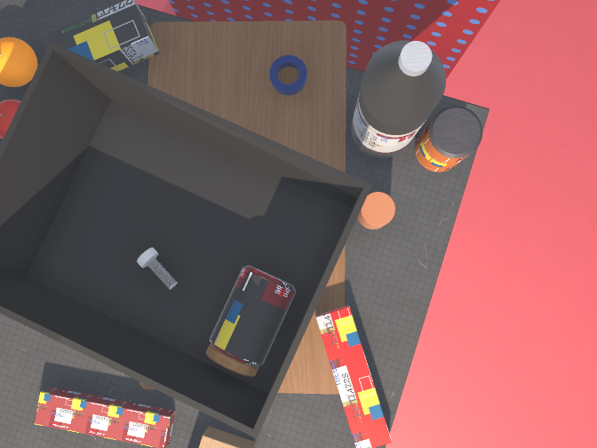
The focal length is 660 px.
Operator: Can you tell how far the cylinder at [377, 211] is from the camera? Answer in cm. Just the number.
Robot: 86.6
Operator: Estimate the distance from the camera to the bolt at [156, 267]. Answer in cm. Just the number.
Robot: 91.4
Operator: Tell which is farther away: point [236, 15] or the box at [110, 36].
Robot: point [236, 15]
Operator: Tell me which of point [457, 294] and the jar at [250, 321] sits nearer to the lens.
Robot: jar at [250, 321]
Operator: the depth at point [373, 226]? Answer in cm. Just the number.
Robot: 87.8
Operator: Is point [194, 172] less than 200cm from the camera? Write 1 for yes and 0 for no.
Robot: 1
